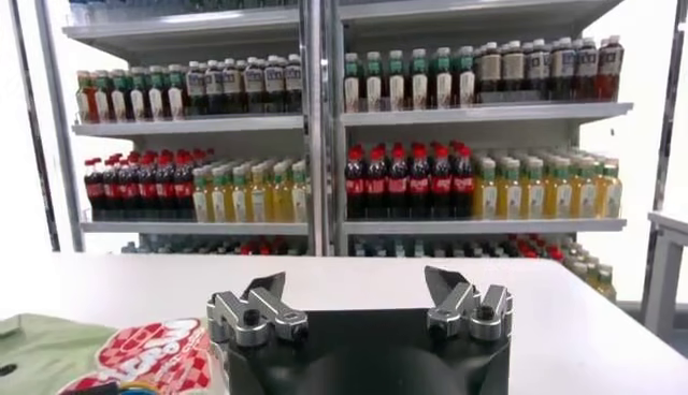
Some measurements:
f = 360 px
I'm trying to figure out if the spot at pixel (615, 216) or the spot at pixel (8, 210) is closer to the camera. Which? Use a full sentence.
For the spot at pixel (615, 216) versus the spot at pixel (8, 210), closer to the camera is the spot at pixel (615, 216).

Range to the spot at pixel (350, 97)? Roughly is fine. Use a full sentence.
The camera is separated from the spot at pixel (350, 97) by 1.2 m.

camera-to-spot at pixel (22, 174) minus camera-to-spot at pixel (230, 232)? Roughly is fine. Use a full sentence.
The difference in camera distance, the spot at pixel (22, 174) minus the spot at pixel (230, 232), is 0.8 m.

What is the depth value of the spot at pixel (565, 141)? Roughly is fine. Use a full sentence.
The camera depth at the spot at pixel (565, 141) is 1.4 m.

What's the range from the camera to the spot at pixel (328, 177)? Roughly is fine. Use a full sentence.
From the lens, the spot at pixel (328, 177) is about 1.1 m away.

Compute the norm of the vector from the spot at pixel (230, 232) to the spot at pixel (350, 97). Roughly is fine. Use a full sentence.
The straight-line distance between the spot at pixel (230, 232) and the spot at pixel (350, 97) is 0.6 m.

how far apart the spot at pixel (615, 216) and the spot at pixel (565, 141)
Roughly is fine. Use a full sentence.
The estimated distance from the spot at pixel (565, 141) to the spot at pixel (615, 216) is 0.4 m.

